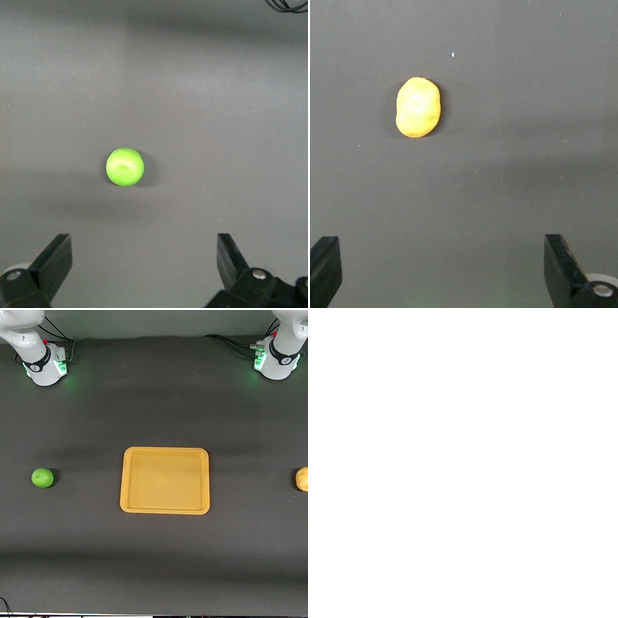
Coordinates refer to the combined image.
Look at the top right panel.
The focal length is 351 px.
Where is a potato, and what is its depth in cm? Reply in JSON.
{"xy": [417, 107], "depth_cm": 52.5}
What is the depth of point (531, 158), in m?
0.599
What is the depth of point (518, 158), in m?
0.599
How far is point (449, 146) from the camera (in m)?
0.593
